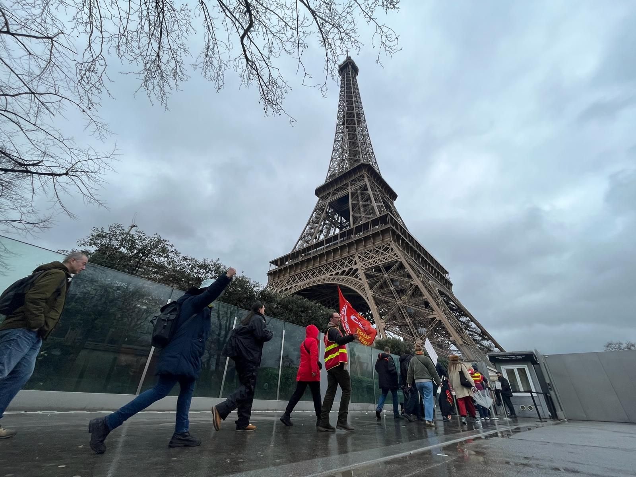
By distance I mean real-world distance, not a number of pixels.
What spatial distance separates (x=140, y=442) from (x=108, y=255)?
14509mm

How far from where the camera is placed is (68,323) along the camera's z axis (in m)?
5.16

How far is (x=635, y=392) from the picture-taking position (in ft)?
32.0

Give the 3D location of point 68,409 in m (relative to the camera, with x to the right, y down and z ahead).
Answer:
(-4.00, 2.74, 4.85)

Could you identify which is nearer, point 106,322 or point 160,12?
point 160,12

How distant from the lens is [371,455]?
2.57 meters

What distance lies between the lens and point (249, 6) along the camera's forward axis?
3.19 m

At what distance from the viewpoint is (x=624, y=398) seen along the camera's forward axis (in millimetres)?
9898

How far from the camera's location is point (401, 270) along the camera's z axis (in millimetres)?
22844

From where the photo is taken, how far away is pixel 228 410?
11.6 feet

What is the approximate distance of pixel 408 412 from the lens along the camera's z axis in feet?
20.9

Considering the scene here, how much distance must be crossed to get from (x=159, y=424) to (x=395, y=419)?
462 centimetres

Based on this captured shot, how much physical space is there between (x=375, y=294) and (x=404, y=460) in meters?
18.6

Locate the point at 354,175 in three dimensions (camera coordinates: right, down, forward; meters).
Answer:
(4.27, -7.37, 35.25)

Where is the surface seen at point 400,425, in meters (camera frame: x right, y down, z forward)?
(1.47, 3.33, 5.41)

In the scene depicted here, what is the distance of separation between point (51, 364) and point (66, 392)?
20.4 inches

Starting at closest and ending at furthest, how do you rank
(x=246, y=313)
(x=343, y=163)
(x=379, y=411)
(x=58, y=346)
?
(x=58, y=346), (x=379, y=411), (x=246, y=313), (x=343, y=163)

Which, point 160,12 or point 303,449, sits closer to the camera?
point 303,449

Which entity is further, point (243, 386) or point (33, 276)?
point (243, 386)

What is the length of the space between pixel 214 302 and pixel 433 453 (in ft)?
19.4

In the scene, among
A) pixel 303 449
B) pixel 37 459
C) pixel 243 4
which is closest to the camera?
pixel 37 459

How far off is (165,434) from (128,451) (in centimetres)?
96

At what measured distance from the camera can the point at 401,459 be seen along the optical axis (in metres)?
2.53
